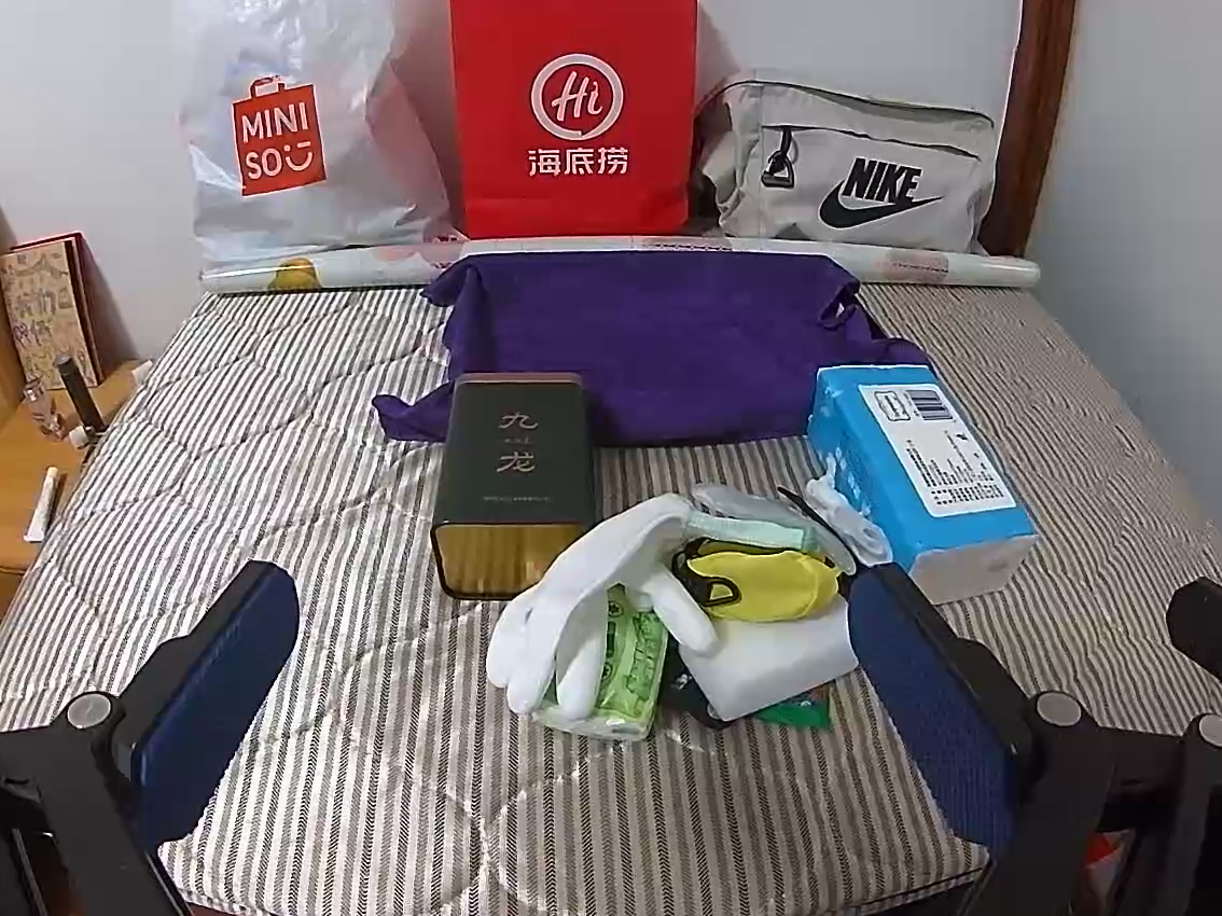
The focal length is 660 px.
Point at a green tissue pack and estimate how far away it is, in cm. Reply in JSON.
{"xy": [625, 671], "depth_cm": 26.8}
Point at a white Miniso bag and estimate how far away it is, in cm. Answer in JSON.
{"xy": [296, 116], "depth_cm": 50.7}
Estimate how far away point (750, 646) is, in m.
0.269
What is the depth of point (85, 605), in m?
0.303
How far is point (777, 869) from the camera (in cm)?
21.6
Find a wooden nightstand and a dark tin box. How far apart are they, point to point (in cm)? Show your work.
Wooden nightstand: at (16, 494), depth: about 57.4 cm
Dark tin box: at (517, 483), depth: about 31.9 cm
Difference in the image plane: about 64.8 cm
Depth difference = 57.4 - 31.9 = 25.5 cm
Straight-line distance = sqrt(difference in the image plane^2 + depth difference^2) = sqrt(64.8^2 + 25.5^2) = 69.6 cm
